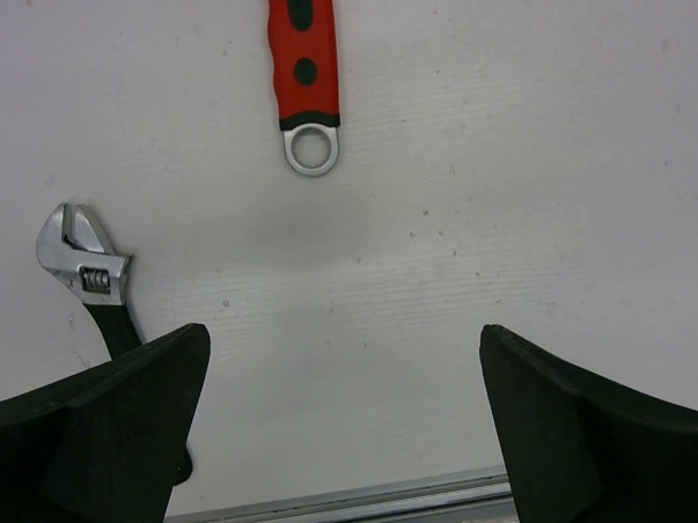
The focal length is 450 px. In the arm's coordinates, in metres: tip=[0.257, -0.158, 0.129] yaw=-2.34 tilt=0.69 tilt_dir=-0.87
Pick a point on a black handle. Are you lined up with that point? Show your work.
Black handle: pixel (115, 323)
Going straight down, the gripper lands at: (335, 268)
Error right in the image ≈ -0.133 m
Error up in the image ≈ -0.029 m
Image right, in the arm's axes = (cos(yaw), sin(yaw)) = (cos(-2.34), sin(-2.34)) = (-0.696, -0.718)
Image up, in the arm's axes = (-sin(yaw), cos(yaw)) = (0.718, -0.696)
Move = error right · image right + error up · image up = -0.133 · (-0.696, -0.718) + (-0.029) · (0.718, -0.696) = (0.072, 0.116) m
New position = tip + move = (0.257, -0.158) + (0.072, 0.116) = (0.329, -0.042) m
Length of the move = √(0.072² + 0.116²) = 0.137 m
Lined up (within 0.02 m)? 0.137 ≥ 0.02, so no
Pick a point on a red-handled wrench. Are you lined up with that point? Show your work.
Red-handled wrench: pixel (302, 37)
Going straight down, the gripper lands at: (335, 268)
Error right in the image ≈ -0.016 m
Error up in the image ≈ 0.125 m
Image right, in the arm's axes = (cos(yaw), sin(yaw)) = (cos(-2.34), sin(-2.34)) = (-0.696, -0.718)
Image up, in the arm's axes = (-sin(yaw), cos(yaw)) = (0.718, -0.696)
Move = error right · image right + error up · image up = -0.016 · (-0.696, -0.718) + 0.125 · (0.718, -0.696) = (0.101, -0.076) m
New position = tip + move = (0.257, -0.158) + (0.101, -0.076) = (0.358, -0.234) m
Length of the move = √(0.101² + (-0.076)²) = 0.126 m
Lined up (within 0.02 m)? 0.126 ≥ 0.02, so no
